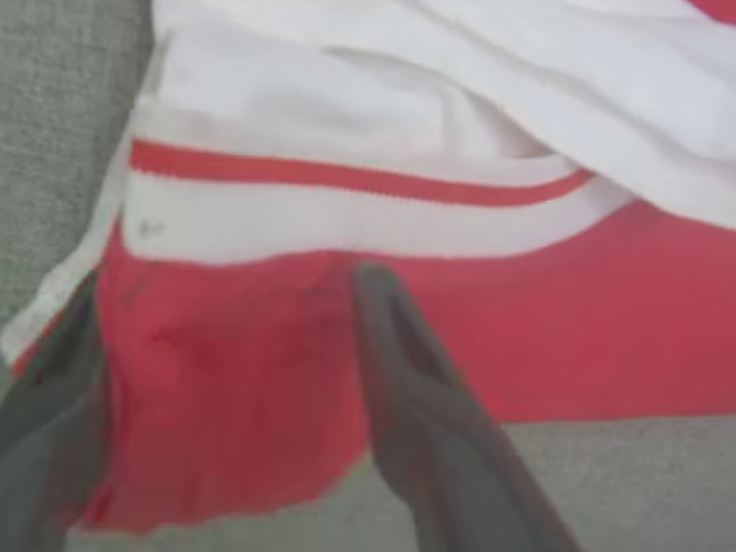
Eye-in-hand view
Compute the depth of the surface at (594, 420) in camera coordinates. In cm, please. No need to be exact. Number only.

17

how much farther is the surface at (573, 468) compared to the surface at (53, 35)
In cm, please. No need to be exact. Number only.

8

What's farther from the viewpoint: the surface at (627, 448) or the surface at (501, 293)?

surface at (627, 448)

